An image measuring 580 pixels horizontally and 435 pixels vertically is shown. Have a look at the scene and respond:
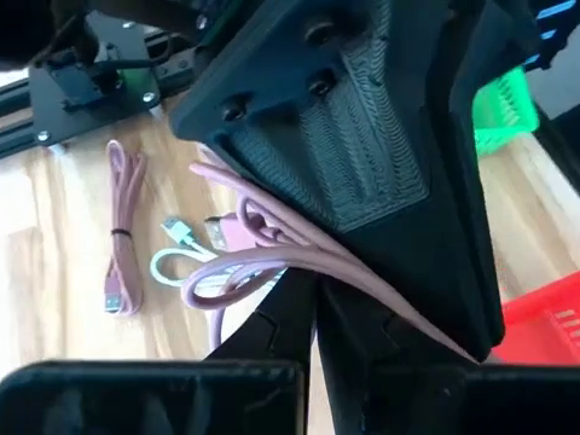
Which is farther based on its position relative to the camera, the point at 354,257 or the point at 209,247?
the point at 209,247

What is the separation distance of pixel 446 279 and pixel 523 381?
1.80 inches

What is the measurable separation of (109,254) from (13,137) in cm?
16.7

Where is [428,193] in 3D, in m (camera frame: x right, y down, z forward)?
(0.027, -0.005, 0.077)

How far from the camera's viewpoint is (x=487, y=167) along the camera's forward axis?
0.337 meters

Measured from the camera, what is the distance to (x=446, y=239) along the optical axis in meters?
0.078

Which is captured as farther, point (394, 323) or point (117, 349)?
point (117, 349)

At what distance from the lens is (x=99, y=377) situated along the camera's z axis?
0.110 feet

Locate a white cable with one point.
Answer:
[178, 261]

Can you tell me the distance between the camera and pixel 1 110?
1.297 feet

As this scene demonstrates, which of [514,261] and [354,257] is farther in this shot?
[514,261]

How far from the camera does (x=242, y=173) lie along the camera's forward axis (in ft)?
0.312

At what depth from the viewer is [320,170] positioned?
8.6 centimetres

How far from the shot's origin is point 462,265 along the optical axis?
0.259 feet

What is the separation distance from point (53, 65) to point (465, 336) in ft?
1.229

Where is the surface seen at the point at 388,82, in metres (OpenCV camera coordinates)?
(0.018, -0.025, 0.073)

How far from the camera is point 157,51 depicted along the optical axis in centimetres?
39.9

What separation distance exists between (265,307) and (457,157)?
5.3cm
